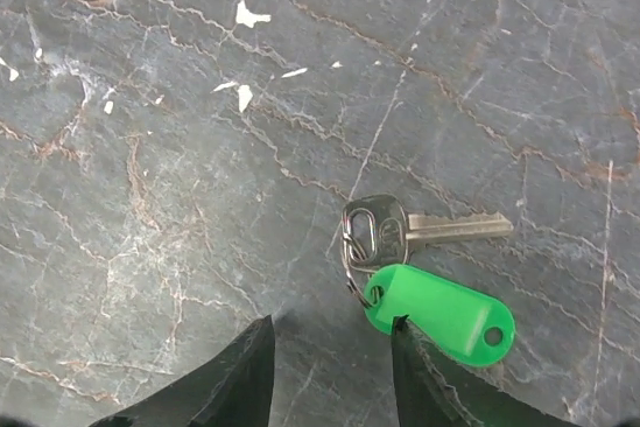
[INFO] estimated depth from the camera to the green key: 15.3 cm.
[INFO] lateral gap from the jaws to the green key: 4.0 cm right.
